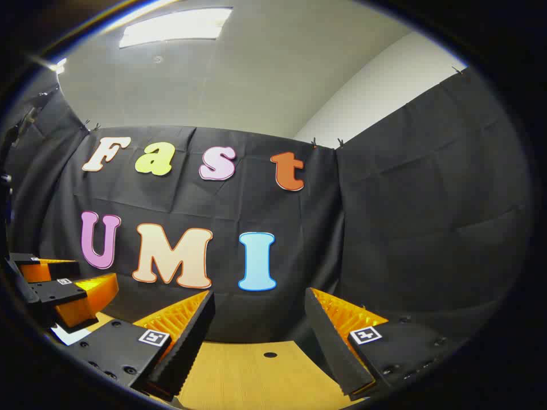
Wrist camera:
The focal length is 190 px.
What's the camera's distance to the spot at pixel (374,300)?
Approximately 21.3 inches.
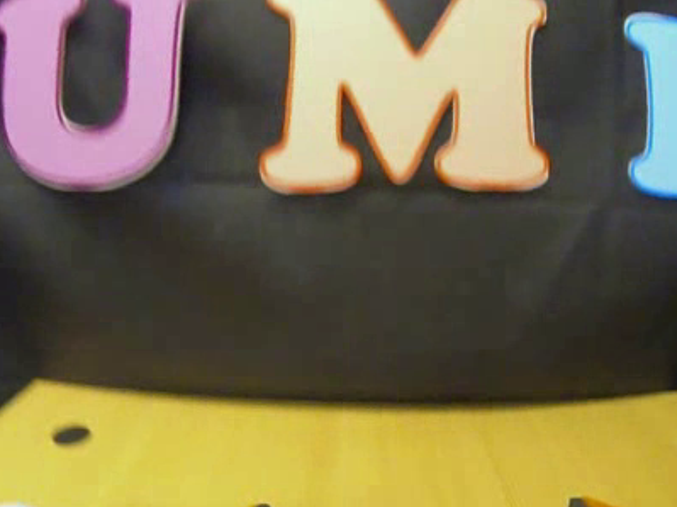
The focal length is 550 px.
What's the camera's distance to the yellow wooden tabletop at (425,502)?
Approximately 18.8 inches.
